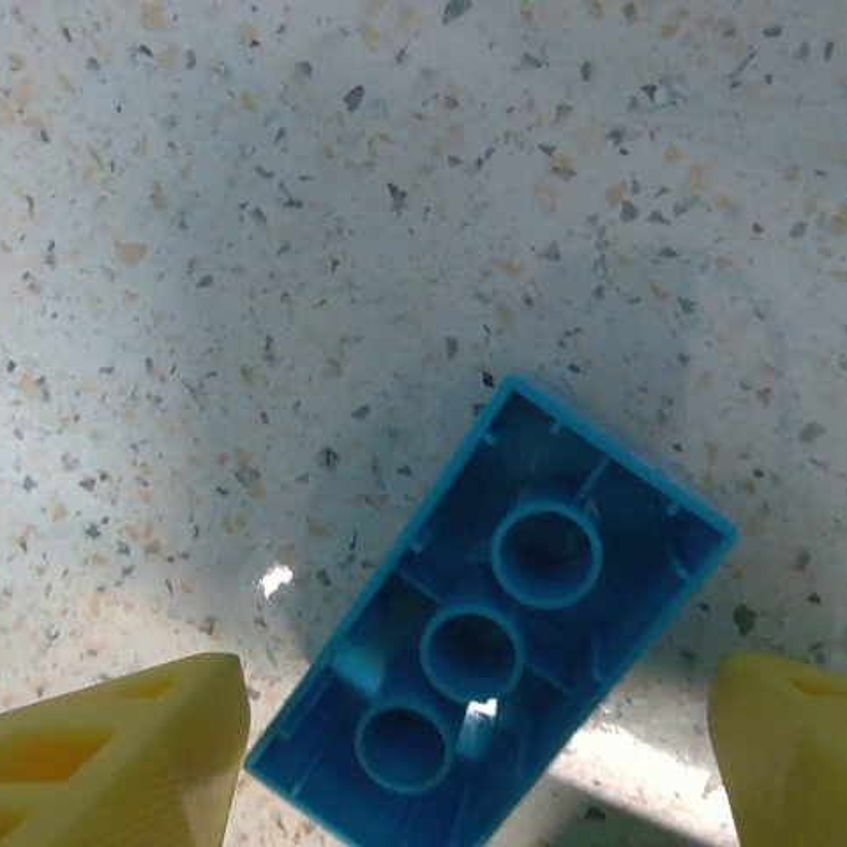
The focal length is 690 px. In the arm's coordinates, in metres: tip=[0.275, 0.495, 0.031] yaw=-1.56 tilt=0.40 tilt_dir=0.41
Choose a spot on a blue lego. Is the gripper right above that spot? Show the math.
Blue lego: at (547, 556)
Spot straight below the gripper: (477, 687)
Gap right in the image ≈ 0.009 m
Gap up in the image ≈ 0.017 m
Image right, in the arm's axes = (cos(yaw), sin(yaw)) = (cos(-1.56), sin(-1.56)) = (0.011, -1.000)
Image up, in the arm's axes = (-sin(yaw), cos(yaw)) = (1.000, 0.011)
Move = gap right × image right + gap up × image up = 0.009 × (0.011, -1.000) + 0.017 × (1.000, 0.011) = (0.017, -0.009) m
Target = tip + move = (0.275, 0.495) + (0.017, -0.009) = (0.292, 0.486) m
Length of the move = √(0.017² + (-0.009)²) = 0.019 m
Lined up (within 0.02 m)? 0.019 < 0.02, so yes
